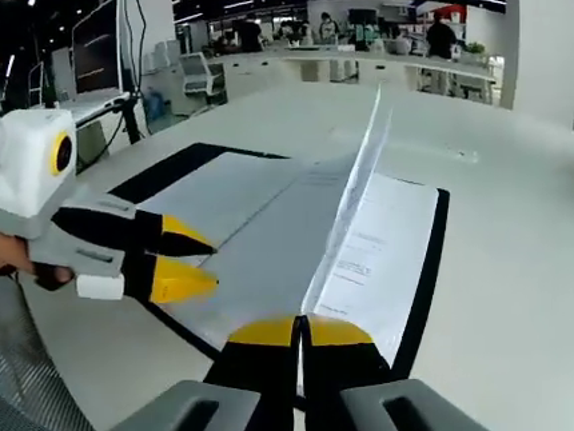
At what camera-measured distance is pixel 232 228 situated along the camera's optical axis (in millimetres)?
298

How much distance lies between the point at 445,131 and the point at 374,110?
0.666ft

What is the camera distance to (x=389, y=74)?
2014mm

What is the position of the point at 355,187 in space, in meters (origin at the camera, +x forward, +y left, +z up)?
(0.347, -0.087, 0.035)

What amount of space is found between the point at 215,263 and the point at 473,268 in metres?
0.25

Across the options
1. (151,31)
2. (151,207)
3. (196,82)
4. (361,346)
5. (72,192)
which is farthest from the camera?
(151,31)

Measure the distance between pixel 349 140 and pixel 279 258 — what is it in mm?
333

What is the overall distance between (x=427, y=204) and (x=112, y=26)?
0.70 metres

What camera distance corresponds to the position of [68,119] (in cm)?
12.9

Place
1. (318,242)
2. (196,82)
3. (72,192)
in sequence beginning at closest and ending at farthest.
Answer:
1. (72,192)
2. (318,242)
3. (196,82)

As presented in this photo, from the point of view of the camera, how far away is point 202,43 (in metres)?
4.70

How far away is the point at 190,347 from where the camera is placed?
0.635 ft

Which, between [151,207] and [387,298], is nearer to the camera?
[387,298]

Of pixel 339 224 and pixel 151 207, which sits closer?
pixel 339 224

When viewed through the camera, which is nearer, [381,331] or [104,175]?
[381,331]

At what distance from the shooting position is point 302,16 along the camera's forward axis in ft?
15.99

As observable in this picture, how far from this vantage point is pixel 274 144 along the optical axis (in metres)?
0.52

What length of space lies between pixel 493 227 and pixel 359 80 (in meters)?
2.27

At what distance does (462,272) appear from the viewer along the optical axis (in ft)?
0.75

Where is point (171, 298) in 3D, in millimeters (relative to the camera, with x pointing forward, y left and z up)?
(171, 76, -56)

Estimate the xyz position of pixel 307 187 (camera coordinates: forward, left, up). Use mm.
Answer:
(353, -26, 35)

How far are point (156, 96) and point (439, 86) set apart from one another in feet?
13.70

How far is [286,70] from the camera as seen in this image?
250.3 cm
